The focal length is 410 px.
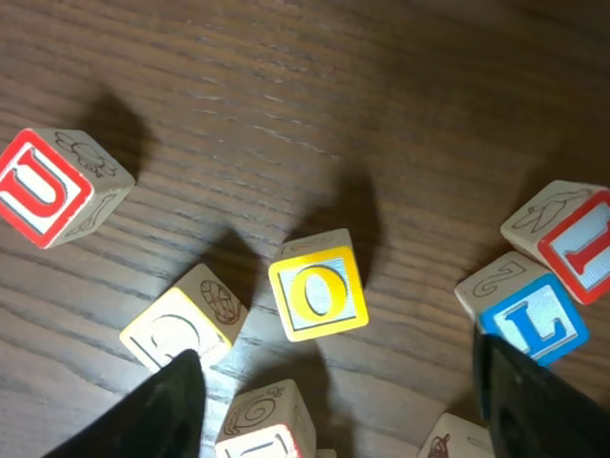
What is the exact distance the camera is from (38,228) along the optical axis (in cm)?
14.4

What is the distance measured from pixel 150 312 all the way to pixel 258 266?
46 millimetres

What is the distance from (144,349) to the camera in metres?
0.151

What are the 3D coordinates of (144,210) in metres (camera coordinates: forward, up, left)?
(0.172, 0.008, 0.065)

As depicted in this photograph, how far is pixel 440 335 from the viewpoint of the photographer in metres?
0.175

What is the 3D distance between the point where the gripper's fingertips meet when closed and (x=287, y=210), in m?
0.086

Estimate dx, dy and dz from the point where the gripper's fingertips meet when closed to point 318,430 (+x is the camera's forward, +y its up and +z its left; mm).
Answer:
(93, -57, -1)

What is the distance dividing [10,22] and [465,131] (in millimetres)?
178

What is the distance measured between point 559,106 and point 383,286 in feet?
0.328

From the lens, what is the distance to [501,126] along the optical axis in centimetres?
15.7

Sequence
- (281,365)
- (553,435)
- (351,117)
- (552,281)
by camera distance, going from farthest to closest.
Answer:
1. (281,365)
2. (351,117)
3. (552,281)
4. (553,435)

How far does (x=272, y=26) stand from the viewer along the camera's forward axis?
155 millimetres

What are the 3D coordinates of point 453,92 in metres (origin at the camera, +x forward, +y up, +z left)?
(0.156, 0.053, -0.058)

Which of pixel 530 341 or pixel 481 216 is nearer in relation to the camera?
pixel 530 341

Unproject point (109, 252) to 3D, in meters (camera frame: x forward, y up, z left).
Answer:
(0.177, -0.010, 0.081)

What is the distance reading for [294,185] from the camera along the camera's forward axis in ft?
0.547

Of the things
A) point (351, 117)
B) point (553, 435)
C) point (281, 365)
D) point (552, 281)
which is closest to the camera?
point (553, 435)

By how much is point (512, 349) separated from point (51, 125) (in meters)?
0.179

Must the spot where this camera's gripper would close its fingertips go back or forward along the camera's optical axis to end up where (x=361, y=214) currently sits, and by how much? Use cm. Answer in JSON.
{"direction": "forward", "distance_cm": 7.3}

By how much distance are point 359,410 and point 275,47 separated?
157 millimetres

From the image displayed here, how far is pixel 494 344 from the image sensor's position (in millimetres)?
85

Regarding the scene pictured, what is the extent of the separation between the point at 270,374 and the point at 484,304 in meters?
0.097

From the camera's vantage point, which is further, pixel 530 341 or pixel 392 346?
pixel 392 346

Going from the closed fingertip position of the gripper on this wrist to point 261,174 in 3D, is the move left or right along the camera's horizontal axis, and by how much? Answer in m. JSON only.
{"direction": "left", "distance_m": 0.023}

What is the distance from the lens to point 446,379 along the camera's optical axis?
0.179 meters

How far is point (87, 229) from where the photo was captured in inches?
6.51

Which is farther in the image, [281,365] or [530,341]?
[281,365]
